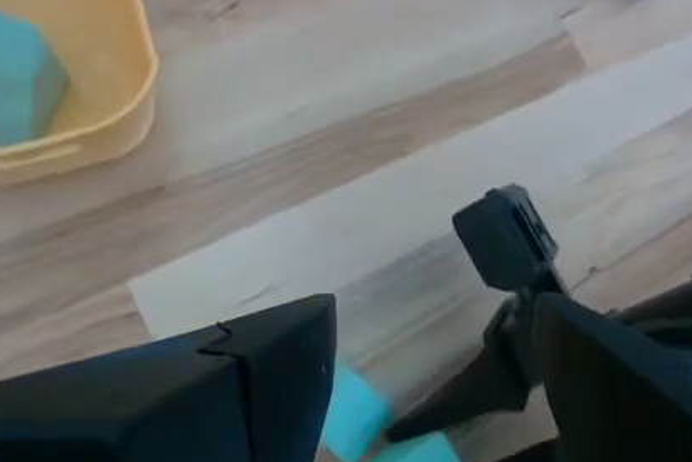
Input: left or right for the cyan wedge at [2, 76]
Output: left
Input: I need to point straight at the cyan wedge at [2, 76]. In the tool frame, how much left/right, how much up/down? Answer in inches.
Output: left 6.1, up 1.5
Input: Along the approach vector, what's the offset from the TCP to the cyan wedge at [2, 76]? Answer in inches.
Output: 4.5
